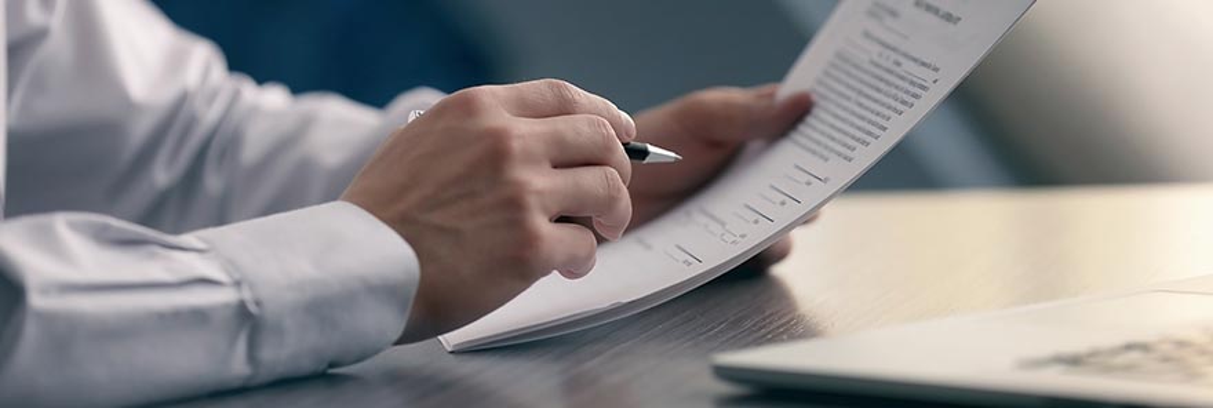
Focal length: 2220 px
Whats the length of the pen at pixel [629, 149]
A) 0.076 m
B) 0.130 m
B) 0.130 m
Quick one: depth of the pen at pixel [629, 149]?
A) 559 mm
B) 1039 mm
B) 1039 mm
